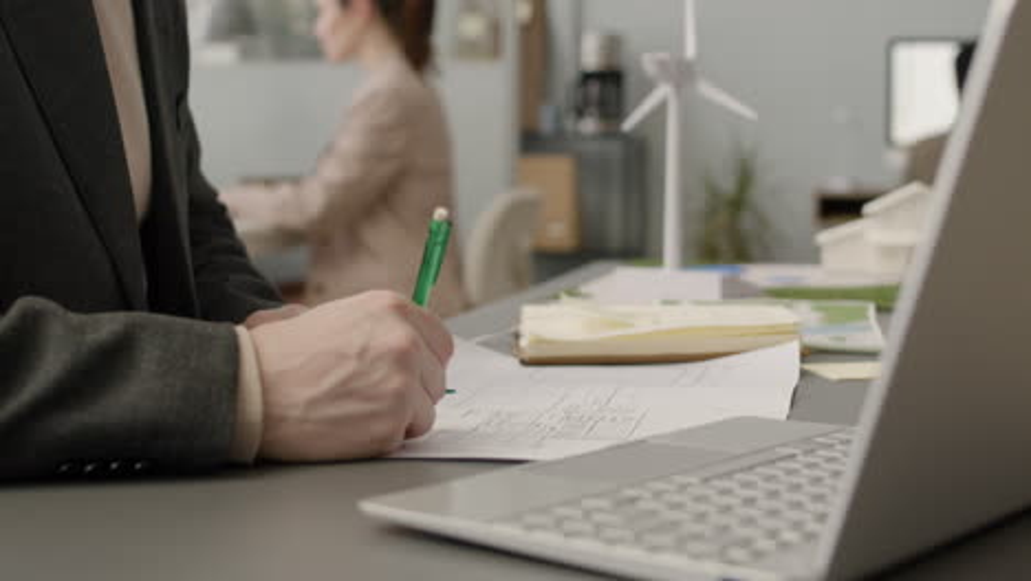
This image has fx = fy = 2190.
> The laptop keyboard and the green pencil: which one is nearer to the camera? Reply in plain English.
The laptop keyboard is nearer.
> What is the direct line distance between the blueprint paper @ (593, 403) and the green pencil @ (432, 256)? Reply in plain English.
Roughly 0.13 meters in a straight line.
